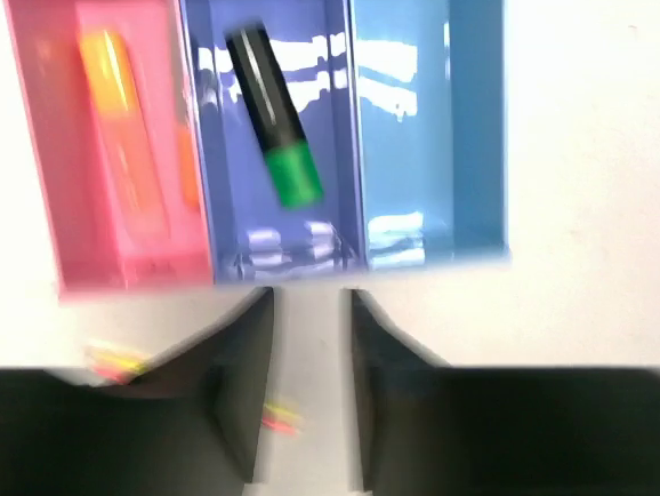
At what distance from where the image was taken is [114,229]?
0.894 feet

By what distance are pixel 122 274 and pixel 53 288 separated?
0.267ft

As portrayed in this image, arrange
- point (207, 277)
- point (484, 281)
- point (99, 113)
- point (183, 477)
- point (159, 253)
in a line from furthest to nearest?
point (484, 281) → point (159, 253) → point (99, 113) → point (207, 277) → point (183, 477)

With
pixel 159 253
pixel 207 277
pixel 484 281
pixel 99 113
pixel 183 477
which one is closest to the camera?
pixel 183 477

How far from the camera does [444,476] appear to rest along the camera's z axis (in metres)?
0.063

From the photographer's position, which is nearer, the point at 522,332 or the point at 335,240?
the point at 335,240

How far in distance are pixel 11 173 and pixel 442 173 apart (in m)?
0.265

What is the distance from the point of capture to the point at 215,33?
10.18 inches

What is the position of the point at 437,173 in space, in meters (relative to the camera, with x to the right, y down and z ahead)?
(0.069, -0.048, 0.286)

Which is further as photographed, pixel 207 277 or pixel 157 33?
pixel 157 33

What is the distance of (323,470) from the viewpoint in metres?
0.323

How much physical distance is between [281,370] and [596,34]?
29.9cm

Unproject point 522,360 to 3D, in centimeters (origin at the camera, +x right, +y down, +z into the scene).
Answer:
(13.8, 8.1, 32.0)

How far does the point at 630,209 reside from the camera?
1.003ft

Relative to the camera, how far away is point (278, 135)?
0.828 ft

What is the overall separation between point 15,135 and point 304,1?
0.618 feet

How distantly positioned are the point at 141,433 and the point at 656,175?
35.4 cm

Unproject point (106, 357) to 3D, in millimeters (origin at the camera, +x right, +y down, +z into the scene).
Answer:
(-147, 72, 293)

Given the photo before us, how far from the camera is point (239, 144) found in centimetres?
27.1

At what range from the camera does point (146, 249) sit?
27.6cm

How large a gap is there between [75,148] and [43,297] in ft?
0.356

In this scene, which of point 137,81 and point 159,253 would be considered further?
point 159,253

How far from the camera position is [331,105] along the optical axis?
10.67 inches
